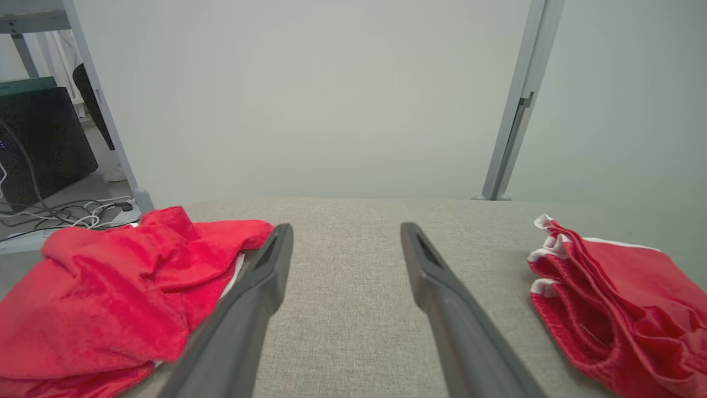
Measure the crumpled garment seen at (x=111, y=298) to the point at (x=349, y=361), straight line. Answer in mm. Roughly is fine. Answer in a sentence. The vector from the crumpled garment seen at (x=111, y=298) to the point at (x=349, y=361) has a length of 175 millimetres.
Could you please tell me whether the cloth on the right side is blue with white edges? No, it's red with white edges.
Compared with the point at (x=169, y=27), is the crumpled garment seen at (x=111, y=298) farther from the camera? no
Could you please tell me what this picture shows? It shows a gripper's two dark fingers over a grey-beige surface, with red fabric with white edges on the left and right.
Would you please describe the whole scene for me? Two dark gripper fingers reach over a grey-beige surface, with a crumpled red cloth on the left and a folded stack of red cloth on the right. Pale panels and a grey metal post stand behind the surface. At the far left, there is a dark boxy object with tangled cables near it.
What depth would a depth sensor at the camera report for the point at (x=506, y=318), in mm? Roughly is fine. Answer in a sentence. The distance from the camera to the point at (x=506, y=318) comes out to 227 millimetres.
